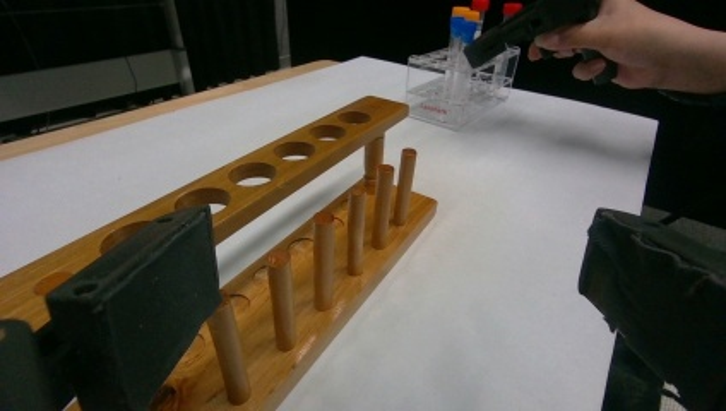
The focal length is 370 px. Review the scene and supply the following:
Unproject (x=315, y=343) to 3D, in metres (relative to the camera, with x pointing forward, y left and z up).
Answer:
(0.185, 0.023, -0.068)

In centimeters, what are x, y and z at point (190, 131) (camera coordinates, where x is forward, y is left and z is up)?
(42.0, 19.5, 8.5)

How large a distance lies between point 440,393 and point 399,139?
0.294m

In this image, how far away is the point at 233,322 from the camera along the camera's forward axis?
13.5 centimetres

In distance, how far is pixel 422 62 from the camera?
44.0 cm

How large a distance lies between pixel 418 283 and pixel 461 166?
172 millimetres

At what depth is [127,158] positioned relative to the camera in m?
0.363

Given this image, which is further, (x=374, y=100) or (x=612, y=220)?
(x=374, y=100)

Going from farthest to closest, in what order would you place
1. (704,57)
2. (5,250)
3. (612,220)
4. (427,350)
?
(704,57) → (5,250) → (427,350) → (612,220)

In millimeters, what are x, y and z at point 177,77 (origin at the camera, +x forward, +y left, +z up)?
(1754, 881, 609)

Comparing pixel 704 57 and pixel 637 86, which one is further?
pixel 637 86

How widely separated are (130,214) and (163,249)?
0.302 feet

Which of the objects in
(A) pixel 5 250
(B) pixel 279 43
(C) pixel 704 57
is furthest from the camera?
(B) pixel 279 43

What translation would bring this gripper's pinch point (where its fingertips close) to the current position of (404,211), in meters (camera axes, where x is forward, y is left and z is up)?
(0.143, -0.019, 0.004)

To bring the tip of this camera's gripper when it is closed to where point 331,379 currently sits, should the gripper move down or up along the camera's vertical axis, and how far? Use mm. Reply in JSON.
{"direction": "down", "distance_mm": 78}

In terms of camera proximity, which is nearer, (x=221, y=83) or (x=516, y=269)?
(x=516, y=269)

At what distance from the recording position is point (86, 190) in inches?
12.34

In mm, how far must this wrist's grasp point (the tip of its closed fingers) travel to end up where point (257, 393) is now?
104

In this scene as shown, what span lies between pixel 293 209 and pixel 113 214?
5.47 inches

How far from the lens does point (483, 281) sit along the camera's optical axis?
241 millimetres

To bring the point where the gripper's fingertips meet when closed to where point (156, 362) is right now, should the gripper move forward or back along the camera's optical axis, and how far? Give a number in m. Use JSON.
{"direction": "back", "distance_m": 0.047}

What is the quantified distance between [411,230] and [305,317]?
0.336 ft

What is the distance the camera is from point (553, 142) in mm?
425

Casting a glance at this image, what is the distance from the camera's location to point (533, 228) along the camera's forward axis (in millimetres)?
290

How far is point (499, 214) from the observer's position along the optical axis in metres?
0.305

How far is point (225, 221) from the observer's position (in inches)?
5.87

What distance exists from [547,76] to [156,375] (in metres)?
1.105
